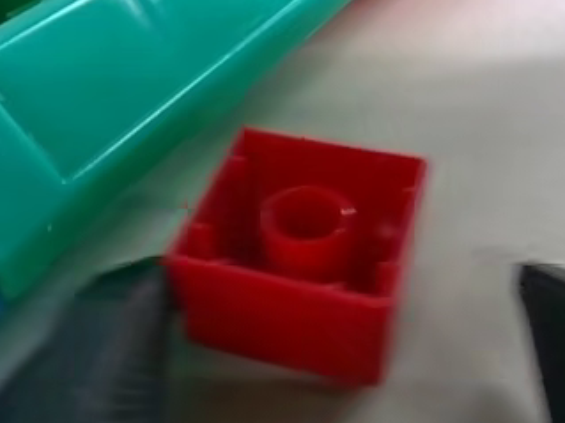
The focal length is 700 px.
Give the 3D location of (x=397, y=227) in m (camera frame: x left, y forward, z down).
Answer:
(-0.018, 0.111, 0.003)

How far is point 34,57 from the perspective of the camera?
0.10 metres

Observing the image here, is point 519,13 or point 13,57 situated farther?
point 519,13

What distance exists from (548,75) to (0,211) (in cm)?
13.4

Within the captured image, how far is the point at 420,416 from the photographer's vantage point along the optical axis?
10.2 centimetres

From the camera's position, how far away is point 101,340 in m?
0.08

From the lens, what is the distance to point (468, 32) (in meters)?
0.19

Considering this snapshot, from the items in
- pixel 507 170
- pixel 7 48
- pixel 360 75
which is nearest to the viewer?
pixel 7 48

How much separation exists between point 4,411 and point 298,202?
2.15 inches

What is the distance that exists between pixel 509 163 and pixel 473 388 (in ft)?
0.19

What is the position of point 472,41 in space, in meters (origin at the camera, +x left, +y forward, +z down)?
(-0.050, 0.185, -0.045)

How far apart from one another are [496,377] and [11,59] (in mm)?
84

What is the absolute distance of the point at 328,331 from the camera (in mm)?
98

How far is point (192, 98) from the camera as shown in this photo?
11.3 cm

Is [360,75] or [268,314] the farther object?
[360,75]

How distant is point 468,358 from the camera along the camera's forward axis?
109mm

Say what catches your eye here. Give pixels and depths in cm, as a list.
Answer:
- red block [305,266]: 10.2 cm

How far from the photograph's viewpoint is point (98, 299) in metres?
0.09
